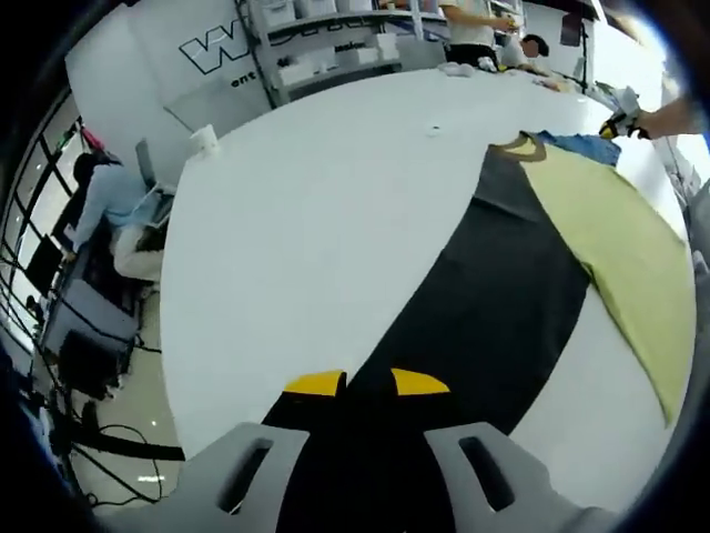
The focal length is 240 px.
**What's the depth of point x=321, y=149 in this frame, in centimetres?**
34.4 centimetres

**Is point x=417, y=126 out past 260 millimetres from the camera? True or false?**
true

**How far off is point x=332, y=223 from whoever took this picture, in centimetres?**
23.4 centimetres

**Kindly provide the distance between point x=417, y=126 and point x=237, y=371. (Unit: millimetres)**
425 millimetres

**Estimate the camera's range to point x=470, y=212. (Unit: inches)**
8.1 inches

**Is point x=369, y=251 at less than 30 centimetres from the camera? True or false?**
true

